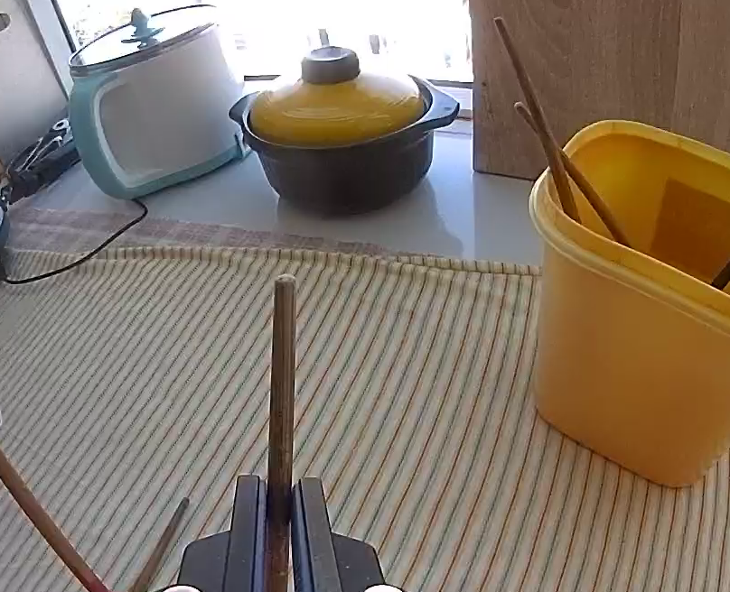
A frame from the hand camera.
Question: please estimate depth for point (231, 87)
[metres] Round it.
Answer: 0.50 metres

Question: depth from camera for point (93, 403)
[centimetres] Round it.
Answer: 31 centimetres

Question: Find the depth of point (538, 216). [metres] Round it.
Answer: 0.21 metres

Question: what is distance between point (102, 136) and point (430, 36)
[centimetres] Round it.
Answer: 35 centimetres

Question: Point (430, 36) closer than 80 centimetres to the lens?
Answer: Yes

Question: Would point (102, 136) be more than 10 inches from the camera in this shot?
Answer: Yes

